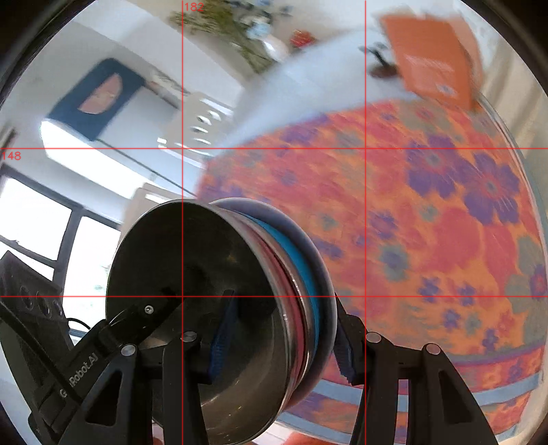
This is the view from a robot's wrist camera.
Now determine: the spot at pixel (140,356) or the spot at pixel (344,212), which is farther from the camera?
spot at pixel (344,212)

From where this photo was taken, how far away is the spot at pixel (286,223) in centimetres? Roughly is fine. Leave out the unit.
10

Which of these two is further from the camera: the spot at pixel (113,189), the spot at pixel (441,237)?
spot at pixel (113,189)

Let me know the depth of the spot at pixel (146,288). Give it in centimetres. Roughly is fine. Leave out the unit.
11

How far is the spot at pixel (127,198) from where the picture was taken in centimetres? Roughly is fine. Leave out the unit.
118

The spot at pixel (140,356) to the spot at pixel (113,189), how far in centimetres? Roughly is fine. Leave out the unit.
146

